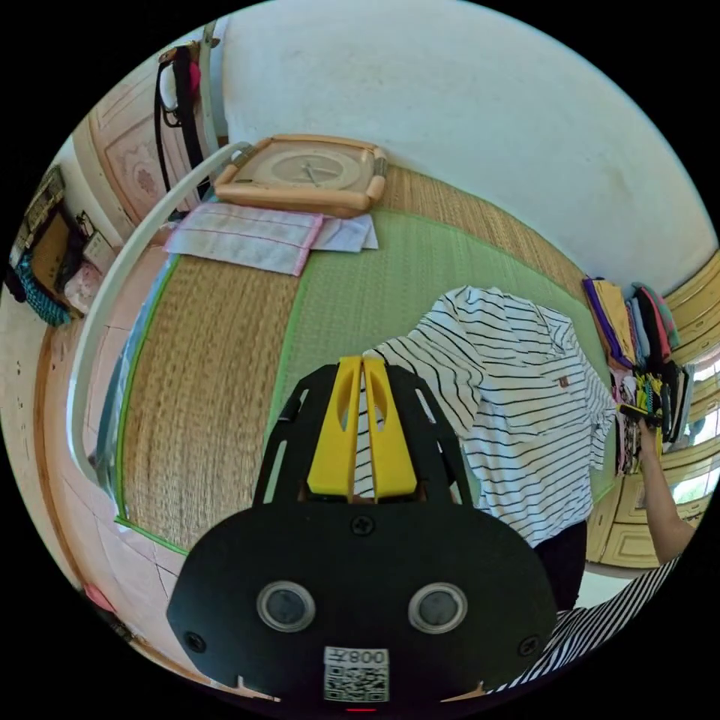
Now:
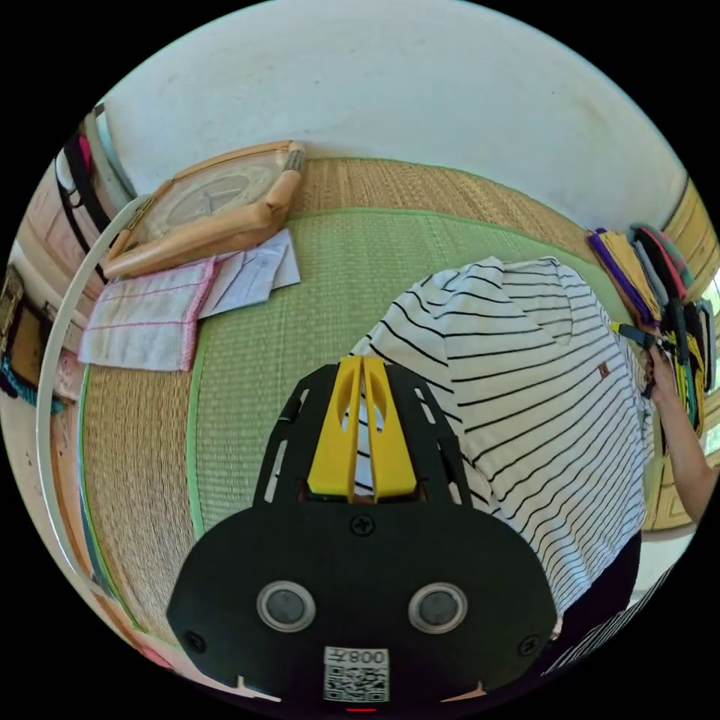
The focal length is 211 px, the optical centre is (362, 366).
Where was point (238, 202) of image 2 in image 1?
[338, 183]
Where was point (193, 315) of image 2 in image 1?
[309, 245]
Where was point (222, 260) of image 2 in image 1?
[326, 219]
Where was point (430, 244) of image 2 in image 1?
[454, 251]
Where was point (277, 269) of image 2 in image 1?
[366, 237]
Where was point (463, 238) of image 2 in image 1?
[476, 253]
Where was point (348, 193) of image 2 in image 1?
[409, 201]
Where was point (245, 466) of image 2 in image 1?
[331, 336]
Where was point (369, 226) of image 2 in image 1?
[420, 229]
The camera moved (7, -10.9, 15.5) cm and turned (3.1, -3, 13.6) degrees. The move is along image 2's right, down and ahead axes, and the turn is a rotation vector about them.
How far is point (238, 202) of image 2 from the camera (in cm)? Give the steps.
Match in image 1: (338, 183)
Lens distortion: too large to triangulate
Depth by eye ≈ 24.1 cm
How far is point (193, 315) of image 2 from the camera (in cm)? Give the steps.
Match in image 1: (309, 245)
Lens distortion: too large to triangulate
Depth by eye ≈ 19.3 cm
